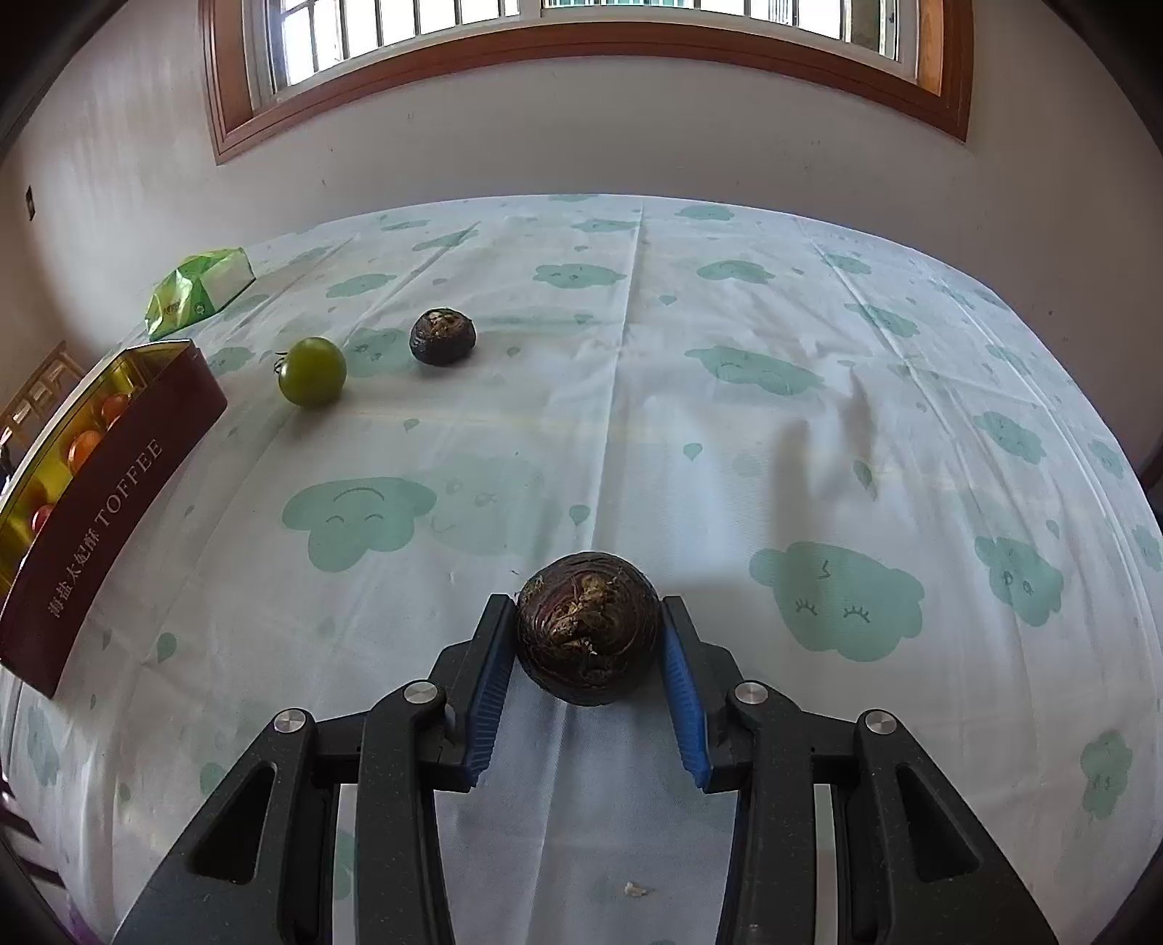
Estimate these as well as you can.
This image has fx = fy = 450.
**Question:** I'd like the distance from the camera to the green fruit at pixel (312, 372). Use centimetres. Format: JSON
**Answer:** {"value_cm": 18.8}

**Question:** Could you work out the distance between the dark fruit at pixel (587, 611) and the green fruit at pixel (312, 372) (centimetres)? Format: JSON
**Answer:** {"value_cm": 18.3}

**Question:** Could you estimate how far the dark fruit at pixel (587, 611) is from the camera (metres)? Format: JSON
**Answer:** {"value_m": 0.103}

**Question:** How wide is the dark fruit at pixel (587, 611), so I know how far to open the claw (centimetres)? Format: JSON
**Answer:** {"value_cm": 3.6}

